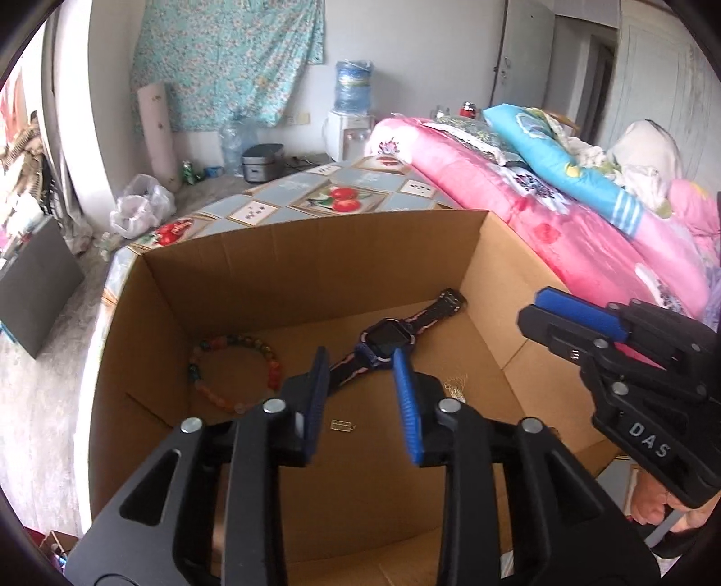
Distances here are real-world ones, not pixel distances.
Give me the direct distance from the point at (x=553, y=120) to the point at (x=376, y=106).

1.482 m

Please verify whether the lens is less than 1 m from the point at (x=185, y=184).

no

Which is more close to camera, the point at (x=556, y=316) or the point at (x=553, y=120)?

the point at (x=556, y=316)

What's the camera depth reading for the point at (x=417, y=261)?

0.249 m

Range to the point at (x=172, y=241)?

0.342 m

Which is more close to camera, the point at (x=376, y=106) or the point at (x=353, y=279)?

the point at (x=353, y=279)

